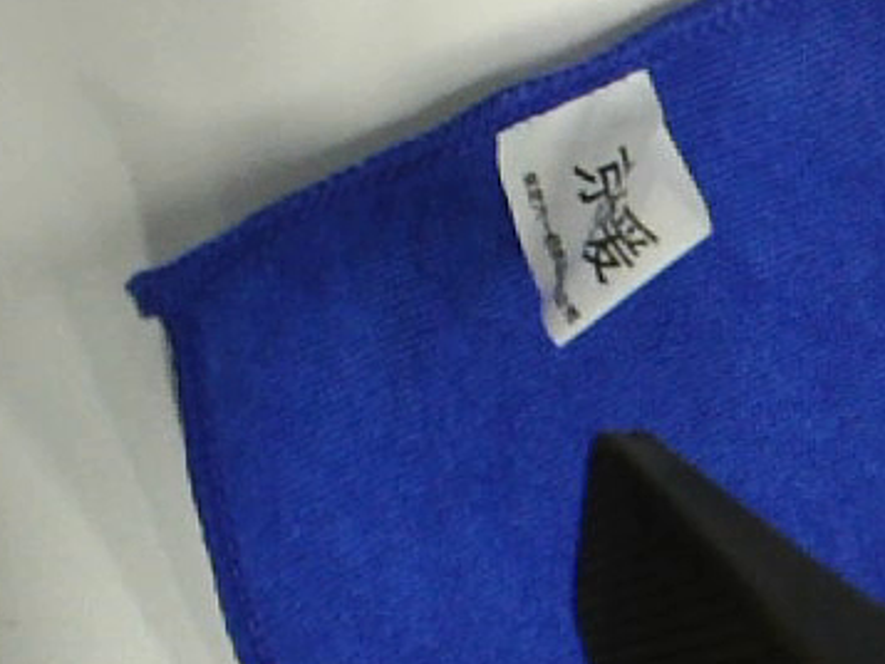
<question>If the image were mirrored left to right before planning, on which side, left or right, would the royal-blue towel at (856, 353) appear?</question>
<answer>left</answer>
<question>If you were aiming the camera, would you swing it right or left to put the royal-blue towel at (856, 353) dead centre?</question>
<answer>right</answer>
